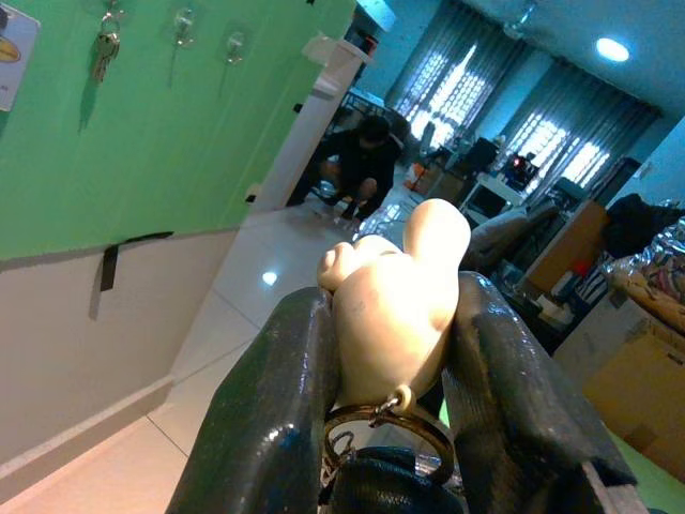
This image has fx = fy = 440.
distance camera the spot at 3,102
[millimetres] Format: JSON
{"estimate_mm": 359}
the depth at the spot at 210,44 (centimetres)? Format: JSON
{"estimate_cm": 51.6}
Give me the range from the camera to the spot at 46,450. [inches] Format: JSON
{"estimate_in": 30.0}
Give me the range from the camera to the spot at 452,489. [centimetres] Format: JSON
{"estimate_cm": 7.8}
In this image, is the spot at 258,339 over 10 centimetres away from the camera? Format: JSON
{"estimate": false}
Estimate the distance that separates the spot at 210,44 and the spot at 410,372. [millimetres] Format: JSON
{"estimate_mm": 546}
